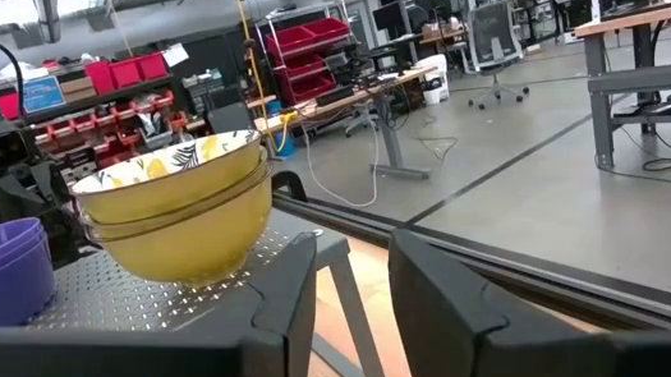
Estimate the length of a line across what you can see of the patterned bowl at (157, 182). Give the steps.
Actual size ≈ 10.0 cm
Opposite edges: (83, 207), (256, 149)
Size in the image = sqrt((256 - 83)^2 + (207 - 149)^2) = 182 px
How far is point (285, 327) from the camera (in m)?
0.060
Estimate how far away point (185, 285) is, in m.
0.273
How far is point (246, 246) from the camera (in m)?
0.263
